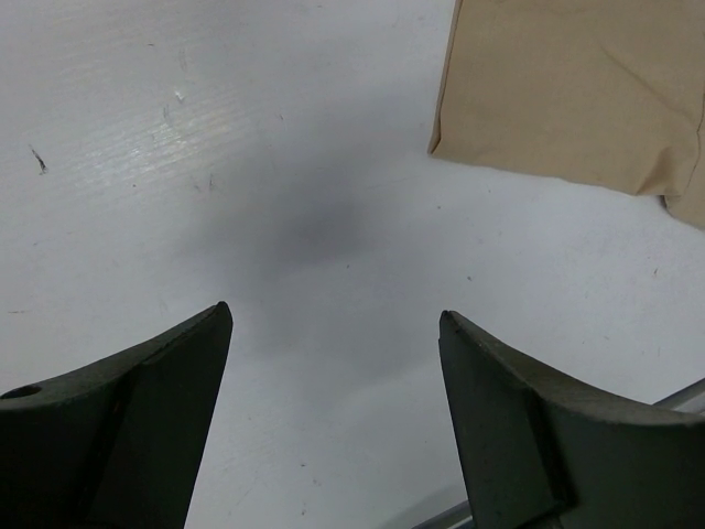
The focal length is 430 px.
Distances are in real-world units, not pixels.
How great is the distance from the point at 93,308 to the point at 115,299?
1.2 centimetres

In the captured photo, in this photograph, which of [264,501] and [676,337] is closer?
[264,501]

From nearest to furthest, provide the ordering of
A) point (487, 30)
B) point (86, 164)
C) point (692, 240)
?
1. point (86, 164)
2. point (487, 30)
3. point (692, 240)

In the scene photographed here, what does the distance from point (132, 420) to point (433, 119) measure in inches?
8.56

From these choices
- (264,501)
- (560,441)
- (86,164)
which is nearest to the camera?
(560,441)

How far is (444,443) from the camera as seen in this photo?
30.0 cm

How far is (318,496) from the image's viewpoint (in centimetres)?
28.6

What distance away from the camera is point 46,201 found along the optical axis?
0.689 feet

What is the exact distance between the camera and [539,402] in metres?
0.073

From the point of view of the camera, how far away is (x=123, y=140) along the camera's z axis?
212 mm

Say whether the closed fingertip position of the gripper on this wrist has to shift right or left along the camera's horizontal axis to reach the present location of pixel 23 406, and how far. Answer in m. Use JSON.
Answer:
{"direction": "left", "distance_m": 0.042}

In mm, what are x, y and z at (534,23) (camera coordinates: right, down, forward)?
(106, -140, 245)

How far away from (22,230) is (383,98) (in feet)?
0.646

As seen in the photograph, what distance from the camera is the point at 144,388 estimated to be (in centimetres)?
8.9

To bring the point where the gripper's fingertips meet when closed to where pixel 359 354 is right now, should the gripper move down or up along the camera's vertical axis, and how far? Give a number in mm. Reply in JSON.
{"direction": "down", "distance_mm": 36}

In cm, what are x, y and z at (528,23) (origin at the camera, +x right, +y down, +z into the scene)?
(10.2, -14.0, 24.5)

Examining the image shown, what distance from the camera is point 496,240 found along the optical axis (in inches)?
10.74

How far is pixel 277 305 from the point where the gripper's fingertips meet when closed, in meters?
0.107

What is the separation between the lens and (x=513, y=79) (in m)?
0.250

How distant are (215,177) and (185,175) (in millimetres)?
15

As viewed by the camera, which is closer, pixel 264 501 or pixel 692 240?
pixel 264 501

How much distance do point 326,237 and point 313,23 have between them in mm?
112

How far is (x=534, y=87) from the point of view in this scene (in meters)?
0.253

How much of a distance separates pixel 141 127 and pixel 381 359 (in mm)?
188

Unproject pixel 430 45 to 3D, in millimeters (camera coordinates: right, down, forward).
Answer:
(44, -122, 236)

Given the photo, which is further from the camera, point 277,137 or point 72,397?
point 277,137

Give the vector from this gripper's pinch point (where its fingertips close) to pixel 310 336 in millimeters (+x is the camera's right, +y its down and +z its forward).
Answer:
(-19, 24, 109)
